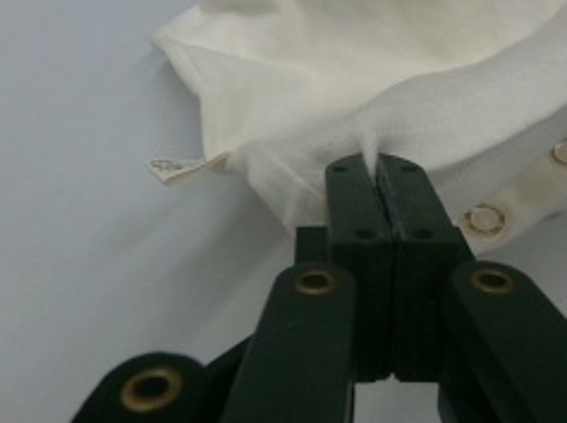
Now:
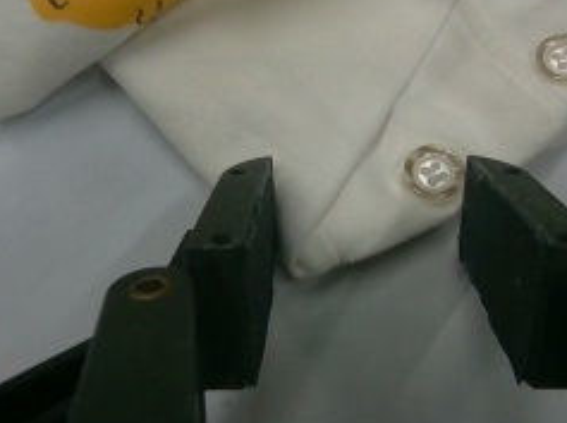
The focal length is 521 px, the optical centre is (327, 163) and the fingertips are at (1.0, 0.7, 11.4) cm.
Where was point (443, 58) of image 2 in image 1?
[488, 150]
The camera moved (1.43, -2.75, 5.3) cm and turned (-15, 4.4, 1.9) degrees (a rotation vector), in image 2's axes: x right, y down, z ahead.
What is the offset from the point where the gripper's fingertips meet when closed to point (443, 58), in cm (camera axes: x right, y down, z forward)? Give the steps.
Match in image 1: (488, 150)
Lens distortion: small
Without the rotation = (488, 150) rotated by (15, -4.4, -1.9) degrees = (448, 6)
Shift in y = 6 − 58 = -52 px
Pixels from centre = 6 − 163 = -157 px
Depth = (focal length × move down − pixels from centre × move ahead) / shift = (521 × (-2.75) − (-157) × 5.3) / (-52) = (-1432.75 − (-832.1)) / (-52) = -600.65 / (-52) = 11.6 cm
Right of the camera = (x − centre x) × depth / focal length = (443 − 327) × 11.6 / 521 = 2.6 cm
Down from the camera = (y − centre y) × depth / focal length = (58 − 163) × 11.6 / 521 = -2.3 cm
From the fingertips = (right, down, depth) − fingertips = (2.6, -2.3, 11.6) − (1.0, 0.7, 11.4) = (1.6, -3.0, 0.2) cm
Is that point where the fingertips would close? no
